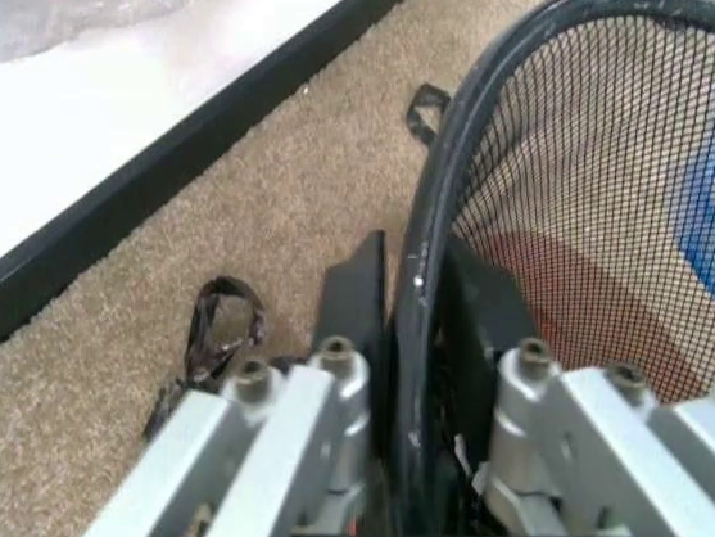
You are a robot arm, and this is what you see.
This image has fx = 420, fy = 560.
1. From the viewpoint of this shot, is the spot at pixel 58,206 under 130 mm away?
No
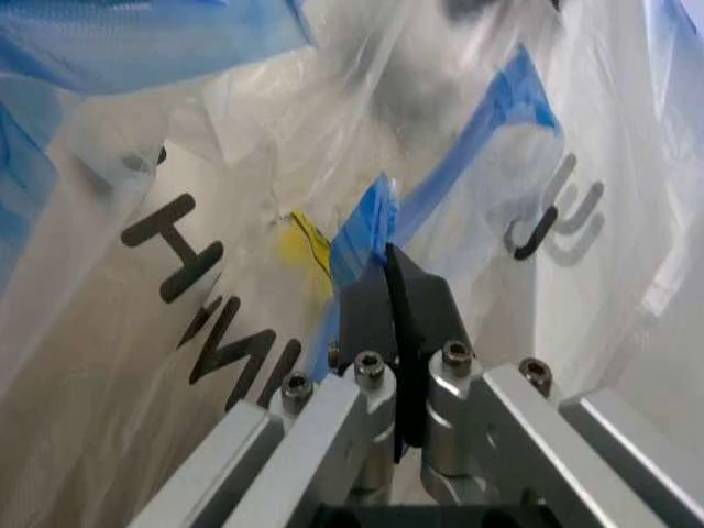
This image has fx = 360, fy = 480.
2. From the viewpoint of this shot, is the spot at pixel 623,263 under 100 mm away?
No
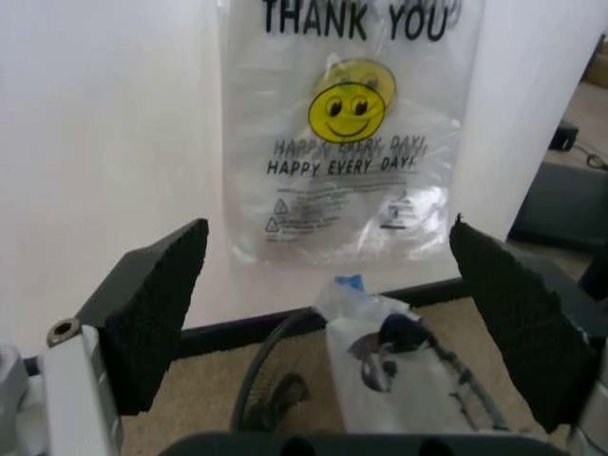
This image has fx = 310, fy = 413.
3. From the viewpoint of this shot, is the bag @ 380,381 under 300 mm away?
Yes
